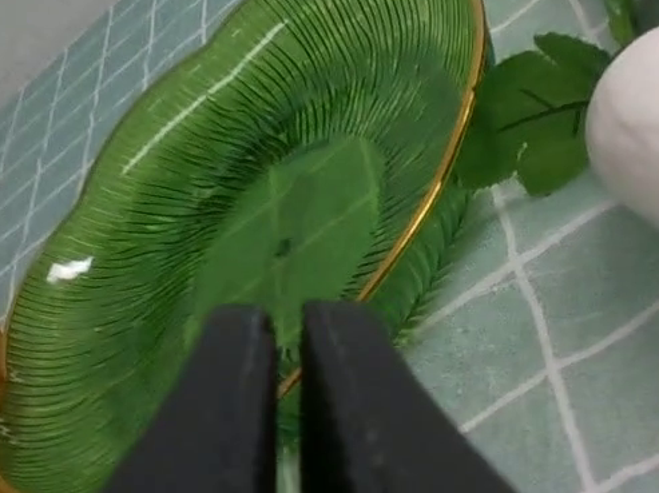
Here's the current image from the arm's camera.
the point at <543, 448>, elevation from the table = 0 mm
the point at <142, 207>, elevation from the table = 25 mm
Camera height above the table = 229 mm
